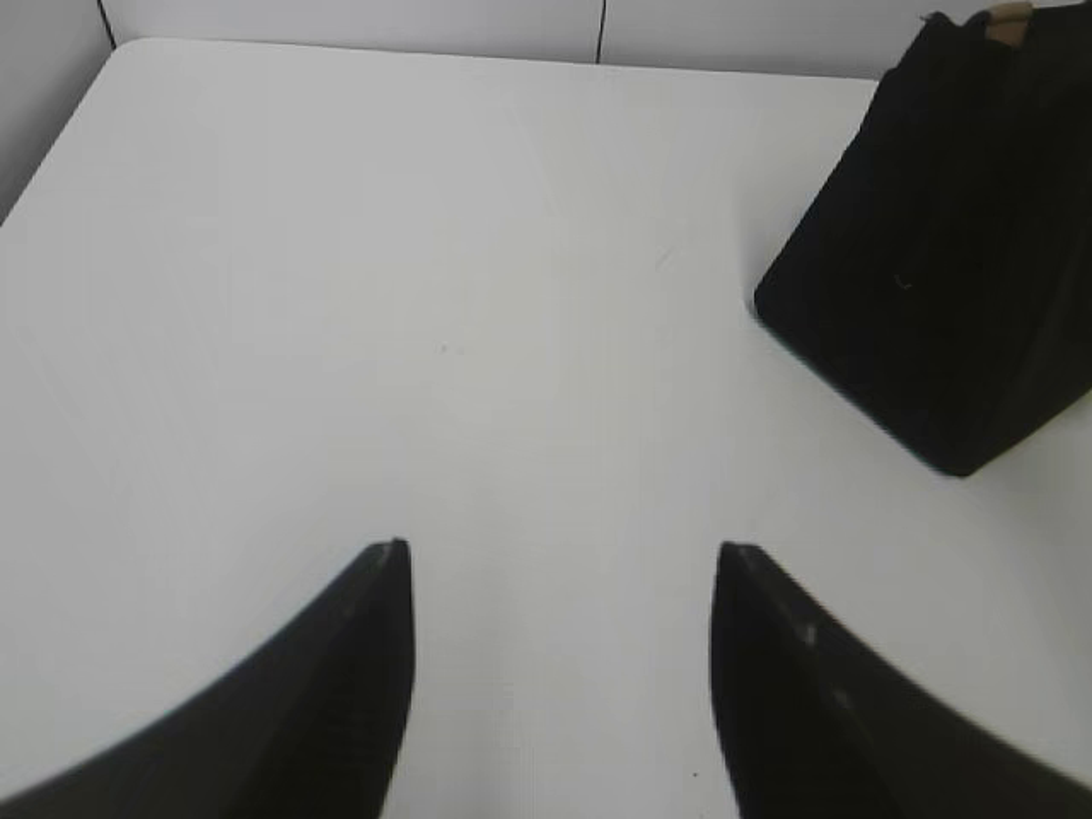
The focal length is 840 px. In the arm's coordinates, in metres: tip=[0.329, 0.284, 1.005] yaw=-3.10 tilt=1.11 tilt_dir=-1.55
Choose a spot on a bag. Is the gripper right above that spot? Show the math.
Bag: pixel (946, 258)
Going straight down, the gripper lands: below the image
Offset right in the image ≈ 0.193 m
Offset up in the image ≈ 0.260 m
Image right, in the arm's axes = (cos(yaw), sin(yaw)) = (cos(-3.10), sin(-3.10)) = (-0.999, -0.042)
Image up, in the arm's axes = (-sin(yaw), cos(yaw)) = (0.042, -0.999)
Move = offset right × image right + offset up × image up = 0.193 × (-0.999, -0.042) + 0.260 × (0.042, -0.999) = (-0.182, -0.268) m
Target = tip + move = (0.329, 0.284) + (-0.182, -0.268) = (0.147, 0.016) m
Distance to move = √((-0.182)² + (-0.268)²) = 0.324 m
Lined up (within 0.02 m)? 0.324 ≥ 0.02, so no
